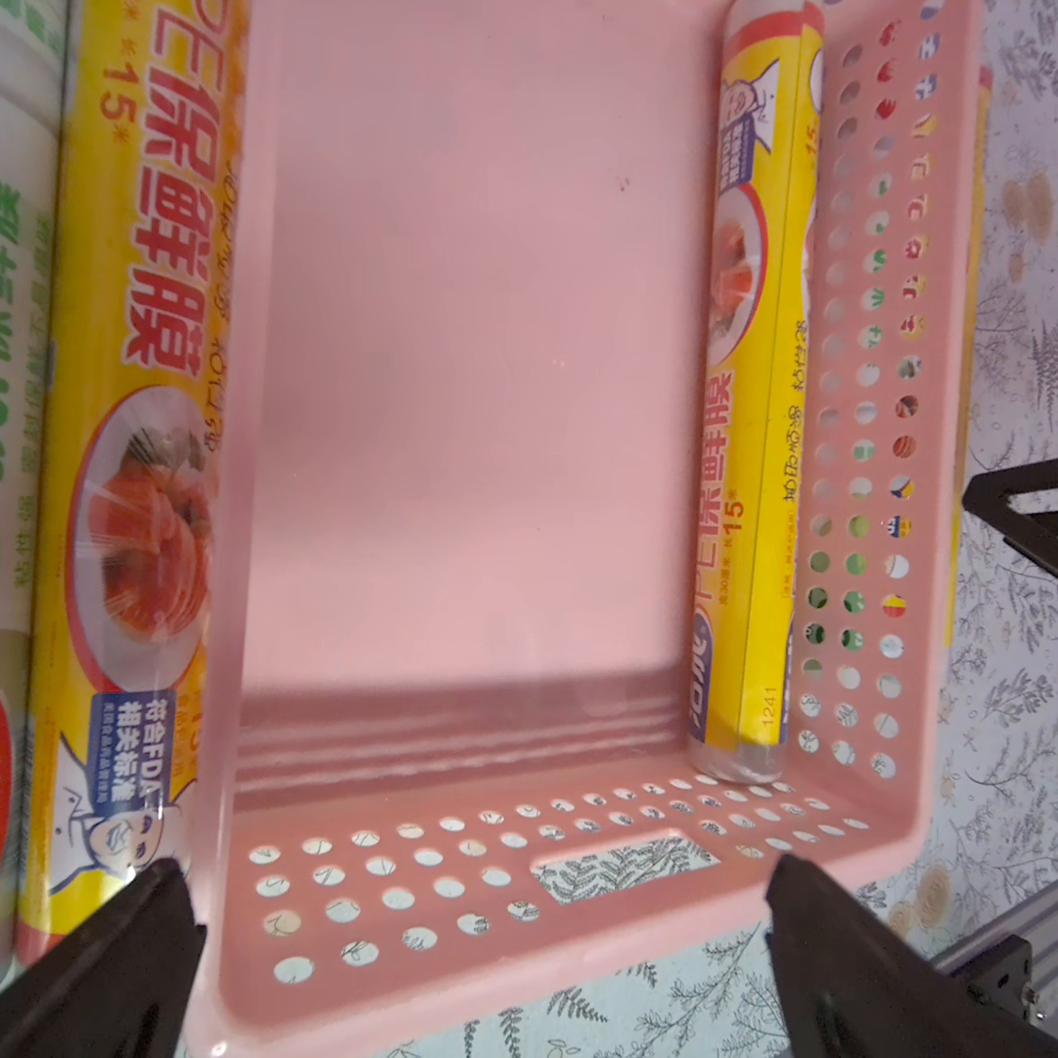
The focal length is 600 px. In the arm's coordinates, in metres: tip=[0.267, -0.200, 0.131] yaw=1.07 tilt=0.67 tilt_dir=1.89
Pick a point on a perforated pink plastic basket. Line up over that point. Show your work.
Perforated pink plastic basket: at (484, 122)
Going straight down, the gripper lands at: (321, 698)
Gap right in the picture ≈ 0.057 m
Gap up in the picture ≈ 0.192 m
Picture right, in the arm's axes = (cos(yaw), sin(yaw)) = (cos(1.07), sin(1.07)) = (0.480, 0.877)
Picture up, in the arm's axes = (-sin(yaw), cos(yaw)) = (-0.877, 0.480)
Move = gap right × picture right + gap up × picture up = 0.057 × (0.480, 0.877) + 0.192 × (-0.877, 0.480) = (-0.141, 0.142) m
Goal = tip + move = (0.267, -0.200) + (-0.141, 0.142) = (0.126, -0.058) m
Length of the move = √((-0.141)² + 0.142²) = 0.200 m
Lined up before the move (within 0.02 m)? 0.200 ≥ 0.02, so no
